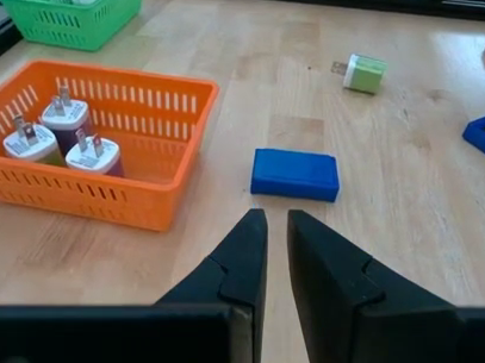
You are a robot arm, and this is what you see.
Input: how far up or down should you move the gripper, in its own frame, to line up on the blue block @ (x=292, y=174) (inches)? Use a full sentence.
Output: The up/down offset of the blue block @ (x=292, y=174) from the tool axis, in gripper coordinates, is 2.0 in down.
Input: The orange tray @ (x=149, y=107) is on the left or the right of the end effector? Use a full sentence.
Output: Relative to my fingers, the orange tray @ (x=149, y=107) is on my left.
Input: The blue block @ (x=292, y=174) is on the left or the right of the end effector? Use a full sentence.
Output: Relative to my fingers, the blue block @ (x=292, y=174) is on my right.
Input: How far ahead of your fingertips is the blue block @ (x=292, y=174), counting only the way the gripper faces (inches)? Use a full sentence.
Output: The blue block @ (x=292, y=174) lies ahead of the gripper tips, along the gripper axis, by 6.2 in.
